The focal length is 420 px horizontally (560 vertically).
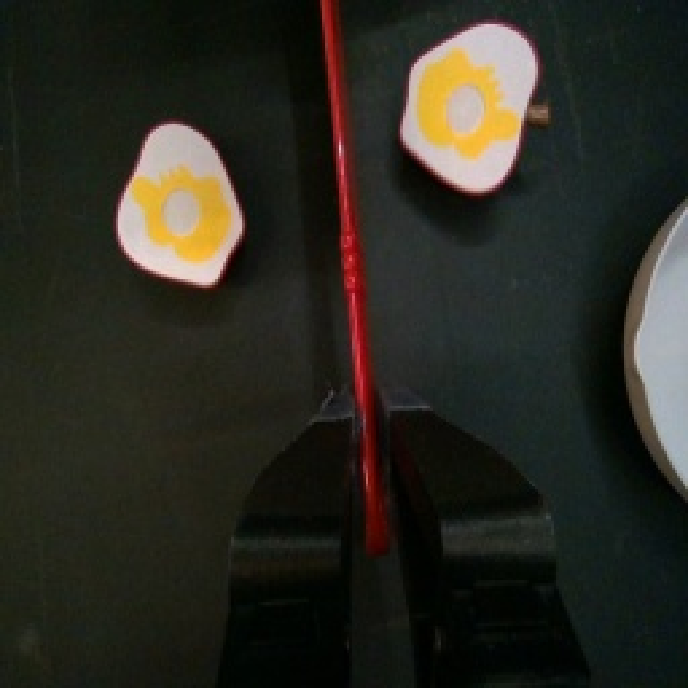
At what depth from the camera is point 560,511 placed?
0.599ft

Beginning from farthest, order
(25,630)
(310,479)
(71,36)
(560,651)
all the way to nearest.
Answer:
(71,36), (25,630), (310,479), (560,651)

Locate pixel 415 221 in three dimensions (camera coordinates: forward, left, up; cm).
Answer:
(20.1, -3.3, 4.3)

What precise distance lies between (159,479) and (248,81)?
0.16 metres

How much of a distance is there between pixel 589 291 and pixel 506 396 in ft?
0.17

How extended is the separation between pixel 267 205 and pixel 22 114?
0.15 meters

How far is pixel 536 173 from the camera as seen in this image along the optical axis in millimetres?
197

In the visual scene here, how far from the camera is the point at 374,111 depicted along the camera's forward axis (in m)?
0.21

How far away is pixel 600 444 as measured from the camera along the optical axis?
0.18 m

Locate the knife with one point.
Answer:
(345, 243)

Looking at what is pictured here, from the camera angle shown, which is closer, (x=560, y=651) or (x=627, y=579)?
(x=560, y=651)

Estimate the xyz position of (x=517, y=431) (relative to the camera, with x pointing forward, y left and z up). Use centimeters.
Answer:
(18.7, -7.6, -3.0)

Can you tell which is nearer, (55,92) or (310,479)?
(310,479)

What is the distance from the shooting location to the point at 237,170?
8.37 inches

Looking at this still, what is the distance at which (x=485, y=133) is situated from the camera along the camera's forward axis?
0.577ft

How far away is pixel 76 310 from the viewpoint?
0.705 ft

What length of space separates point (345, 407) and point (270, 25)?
0.17 metres

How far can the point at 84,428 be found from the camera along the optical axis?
0.685 feet
